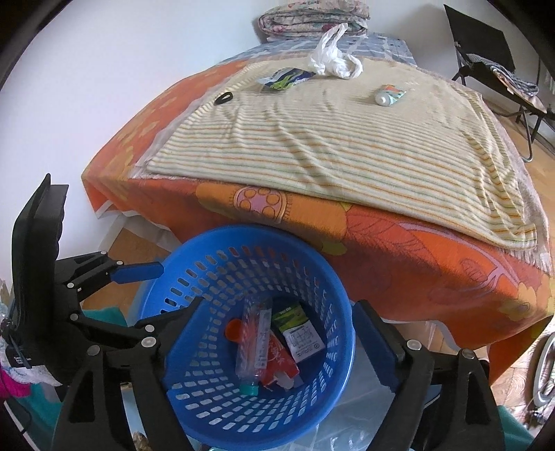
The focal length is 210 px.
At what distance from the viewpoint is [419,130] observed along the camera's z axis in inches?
7.73

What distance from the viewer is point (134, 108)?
24.07 inches

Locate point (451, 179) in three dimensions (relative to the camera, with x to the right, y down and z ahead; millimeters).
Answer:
(176, -64, 159)

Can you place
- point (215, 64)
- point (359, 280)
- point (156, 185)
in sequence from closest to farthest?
point (359, 280)
point (156, 185)
point (215, 64)

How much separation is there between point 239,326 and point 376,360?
0.365 m

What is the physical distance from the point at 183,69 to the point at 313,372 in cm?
126.9

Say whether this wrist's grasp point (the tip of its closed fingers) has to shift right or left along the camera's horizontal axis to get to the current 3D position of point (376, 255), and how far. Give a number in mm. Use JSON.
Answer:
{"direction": "right", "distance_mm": 78}

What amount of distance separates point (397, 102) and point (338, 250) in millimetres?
255

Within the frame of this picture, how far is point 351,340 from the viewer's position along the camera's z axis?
0.163 metres

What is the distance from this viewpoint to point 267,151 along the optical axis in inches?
8.66

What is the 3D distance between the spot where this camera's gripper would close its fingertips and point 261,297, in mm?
295

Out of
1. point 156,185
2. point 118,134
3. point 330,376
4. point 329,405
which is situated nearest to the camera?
point 329,405

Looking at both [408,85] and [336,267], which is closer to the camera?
[336,267]

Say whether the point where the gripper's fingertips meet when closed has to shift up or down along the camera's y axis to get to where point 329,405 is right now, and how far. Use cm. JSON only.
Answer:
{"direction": "down", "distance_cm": 10.1}

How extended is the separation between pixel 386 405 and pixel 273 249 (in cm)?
37.5

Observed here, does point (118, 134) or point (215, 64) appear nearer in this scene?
point (118, 134)

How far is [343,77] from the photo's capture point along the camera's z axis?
284 millimetres

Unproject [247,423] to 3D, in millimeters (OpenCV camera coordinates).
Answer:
(-38, 215, 181)

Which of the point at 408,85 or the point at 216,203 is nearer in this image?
the point at 216,203

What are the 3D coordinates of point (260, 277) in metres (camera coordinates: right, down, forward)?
(-0.031, 0.061, 0.354)

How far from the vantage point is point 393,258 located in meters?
0.153

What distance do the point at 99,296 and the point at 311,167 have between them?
895 millimetres

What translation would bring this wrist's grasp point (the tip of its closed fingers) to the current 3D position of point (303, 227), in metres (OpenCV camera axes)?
(0.019, -0.048, 0.050)

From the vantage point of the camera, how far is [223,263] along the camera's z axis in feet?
0.986

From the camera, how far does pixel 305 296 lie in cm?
34.9

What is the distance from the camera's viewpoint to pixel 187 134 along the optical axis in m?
0.283

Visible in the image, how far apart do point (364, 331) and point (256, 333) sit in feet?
1.068
